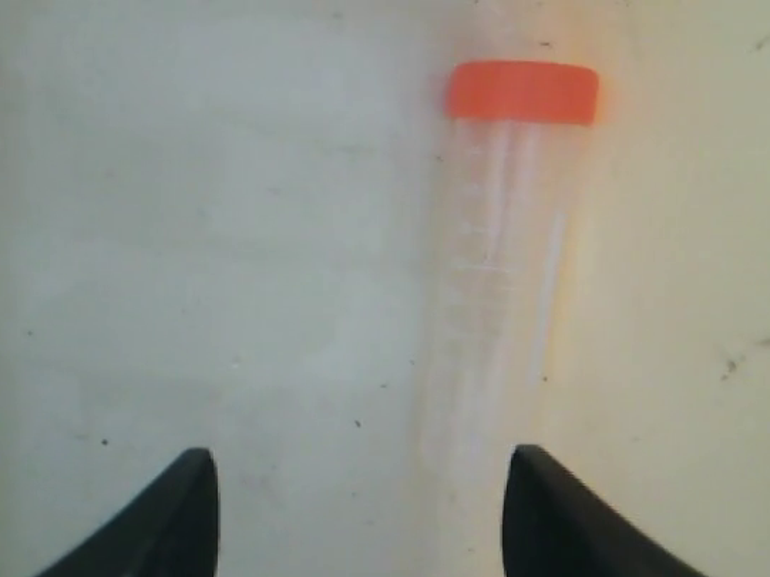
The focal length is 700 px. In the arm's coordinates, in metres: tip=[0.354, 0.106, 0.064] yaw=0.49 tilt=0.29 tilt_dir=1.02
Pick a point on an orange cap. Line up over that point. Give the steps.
Orange cap: at (490, 91)
Going straight down, the gripper lands at: (297, 382)
Offset right in the picture ≈ 0.041 m
Offset up in the picture ≈ 0.073 m
Picture right, in the arm's axes = (cos(yaw), sin(yaw)) = (cos(0.49), sin(0.49)) = (0.882, 0.471)
Picture up, in the arm's axes = (-sin(yaw), cos(yaw)) = (-0.471, 0.882)
Move = offset right × picture right + offset up × picture up = 0.041 × (0.882, 0.471) + 0.073 × (-0.471, 0.882) = (0.002, 0.084) m
New position = tip + move = (0.354, 0.106) + (0.002, 0.084) = (0.356, 0.190) m
Length of the move = √(0.002² + 0.084²) = 0.084 m
Lined up to begin with (within 0.02 m)? 0.084 ≥ 0.02, so no
